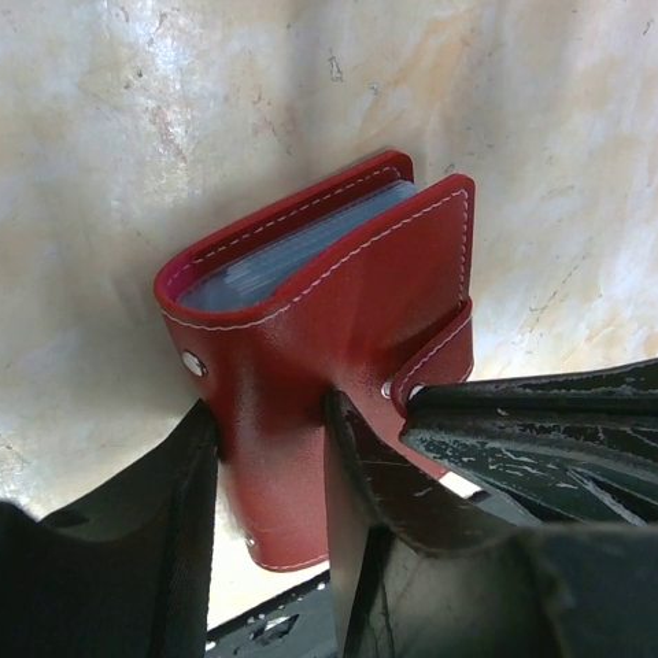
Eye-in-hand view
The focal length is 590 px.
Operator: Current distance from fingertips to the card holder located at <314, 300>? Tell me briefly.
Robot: Straight-line range from the fingertips to the card holder located at <314, 300>: 0.041 m.
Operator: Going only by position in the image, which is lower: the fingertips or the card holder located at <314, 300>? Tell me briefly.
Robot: In the image, the fingertips appear lower than the card holder located at <314, 300>.
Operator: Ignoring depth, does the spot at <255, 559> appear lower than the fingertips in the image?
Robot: Yes.
